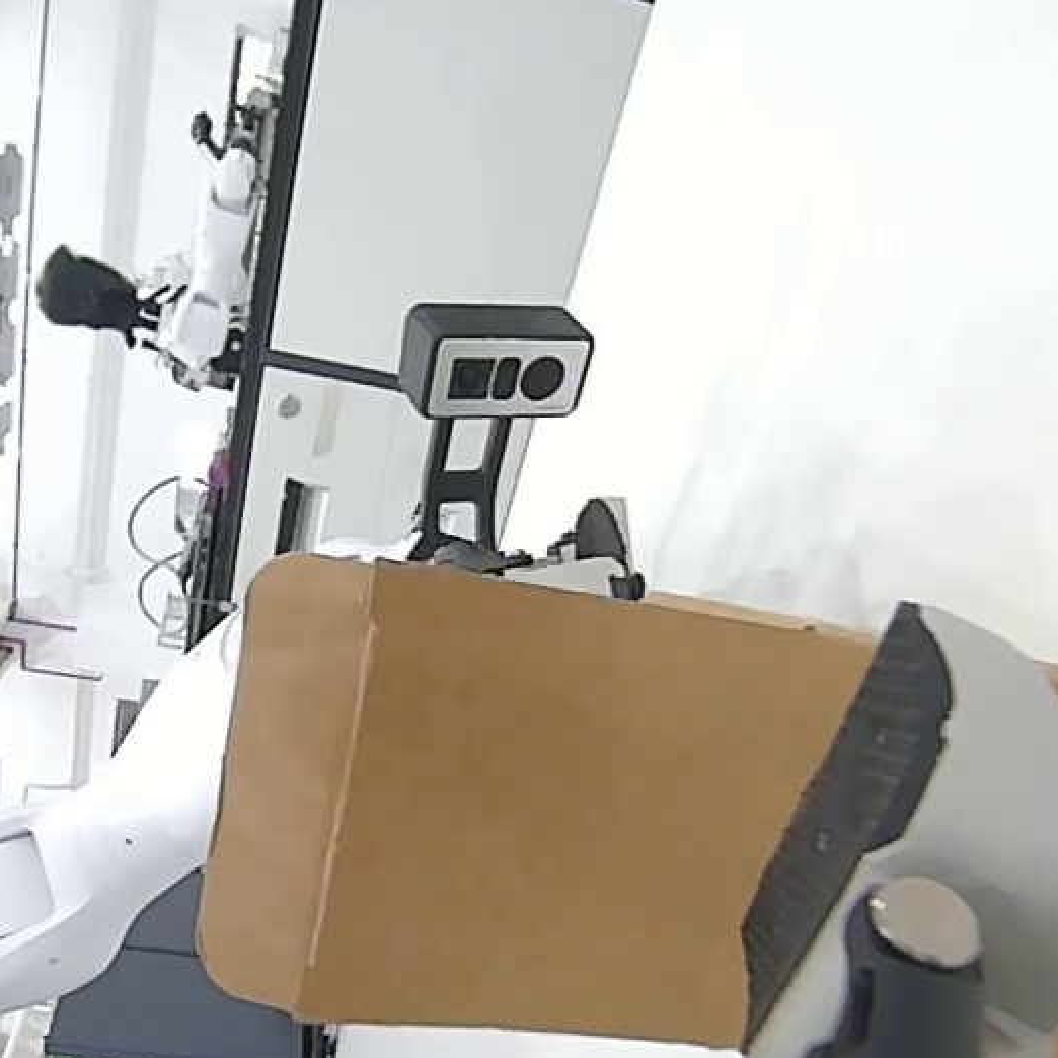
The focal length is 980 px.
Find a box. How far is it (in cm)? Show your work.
Location: (491, 801)
Opposite edges: (505, 1025), (560, 591)
Apparent span = √((560 - 505)² + (1025 - 591)²) = 437 px
True span ≈ 7.7 cm
Depth = focal length × true span / apparent span = 980 × 7.7 / 437 = 17.3 cm
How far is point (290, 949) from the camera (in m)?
0.163
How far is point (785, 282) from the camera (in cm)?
37.0
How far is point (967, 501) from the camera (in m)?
0.250
